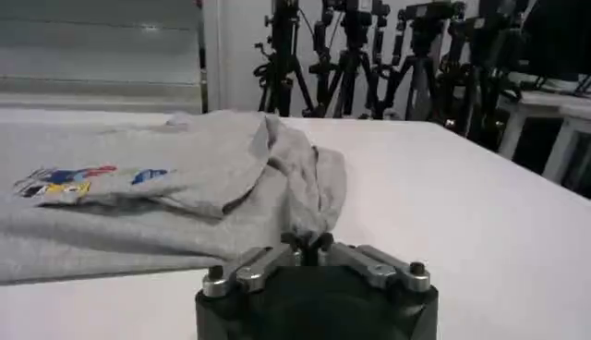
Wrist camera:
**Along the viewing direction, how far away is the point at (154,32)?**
The camera is 1.181 m from the point at (154,32).

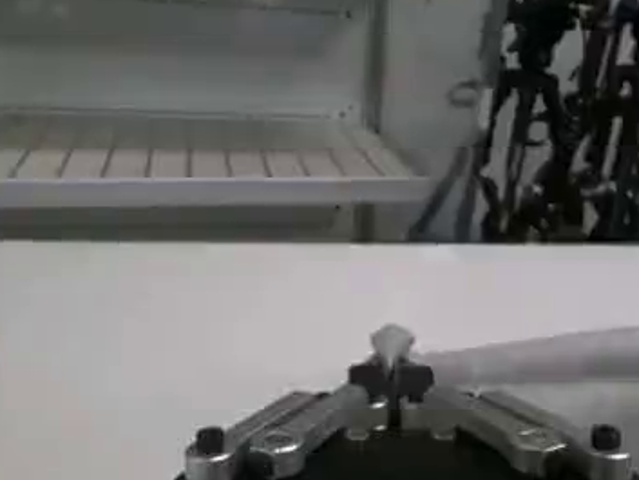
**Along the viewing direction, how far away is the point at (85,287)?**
The camera is 0.443 m from the point at (85,287).

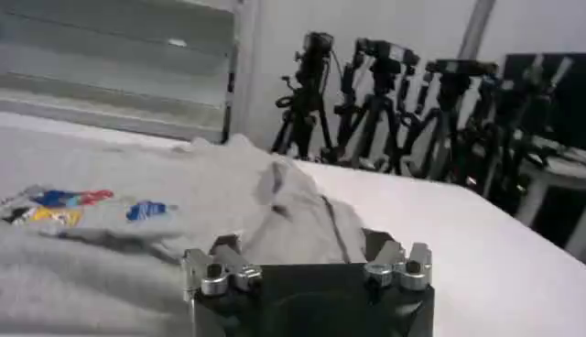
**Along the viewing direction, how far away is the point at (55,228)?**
The camera is 0.238 m from the point at (55,228).

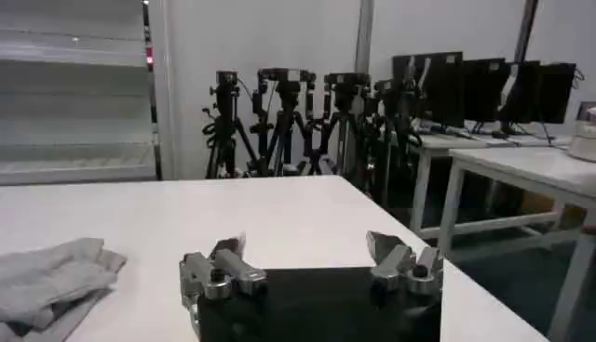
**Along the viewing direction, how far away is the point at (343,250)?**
The camera is 0.453 m from the point at (343,250).

